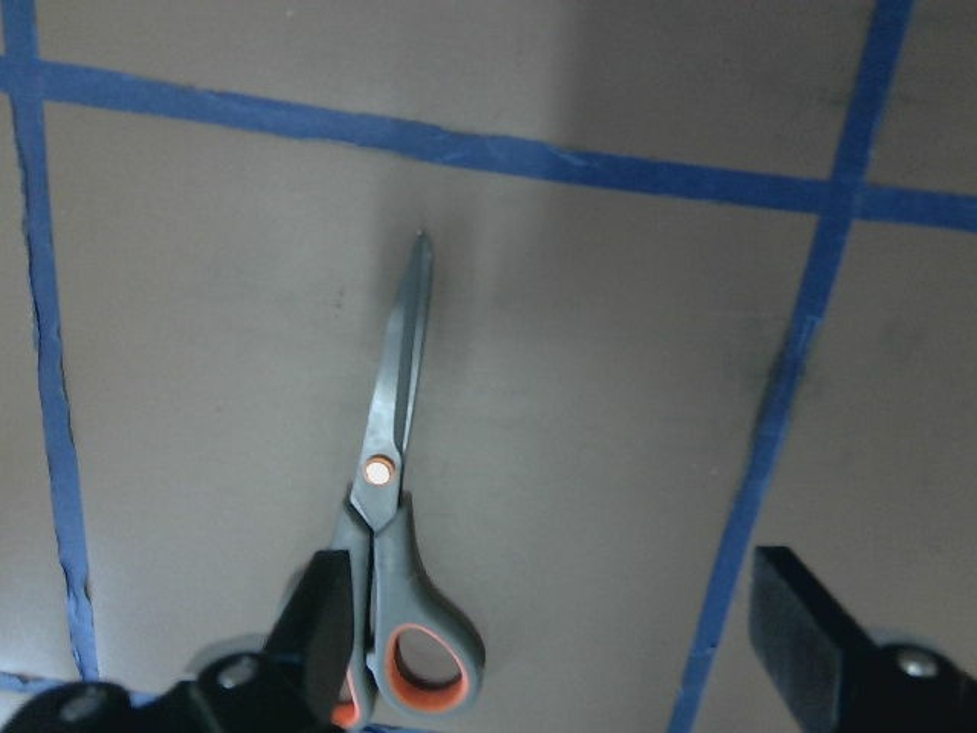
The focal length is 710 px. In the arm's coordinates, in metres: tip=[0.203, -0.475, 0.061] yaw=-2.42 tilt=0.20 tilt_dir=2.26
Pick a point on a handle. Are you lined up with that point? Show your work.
Handle: pixel (408, 602)
Spot straight below the gripper: (541, 380)
Offset right in the image ≈ -0.049 m
Offset up in the image ≈ -0.085 m
Image right, in the arm's axes = (cos(yaw), sin(yaw)) = (cos(-2.42), sin(-2.42)) = (-0.751, -0.661)
Image up, in the arm's axes = (-sin(yaw), cos(yaw)) = (0.661, -0.751)
Move = offset right × image right + offset up × image up = -0.049 × (-0.751, -0.661) + (-0.085) × (0.661, -0.751) = (-0.019, 0.096) m
Target = tip + move = (0.203, -0.475) + (-0.019, 0.096) = (0.184, -0.379) m
Distance to move = √((-0.019)² + 0.096²) = 0.098 m
Lined up (within 0.02 m)? 0.098 ≥ 0.02, so no
